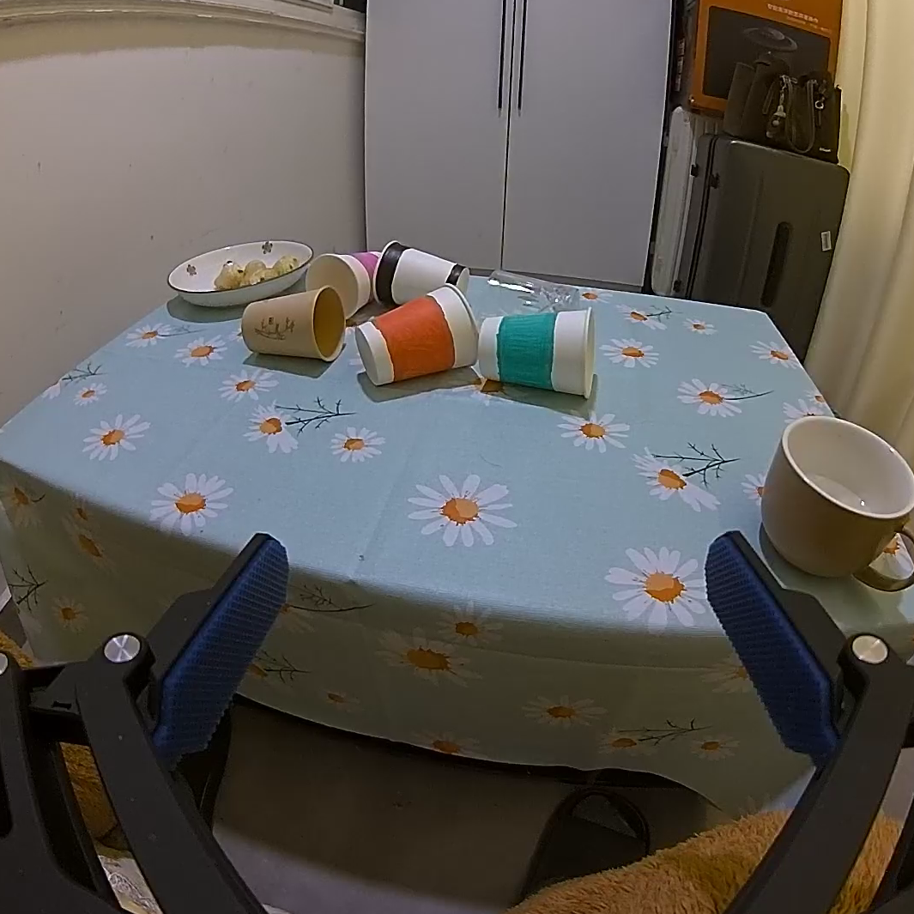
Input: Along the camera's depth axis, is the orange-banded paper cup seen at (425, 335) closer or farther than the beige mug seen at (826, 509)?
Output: farther
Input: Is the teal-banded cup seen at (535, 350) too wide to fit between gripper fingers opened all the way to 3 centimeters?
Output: yes
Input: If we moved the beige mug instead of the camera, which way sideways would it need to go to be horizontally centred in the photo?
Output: left
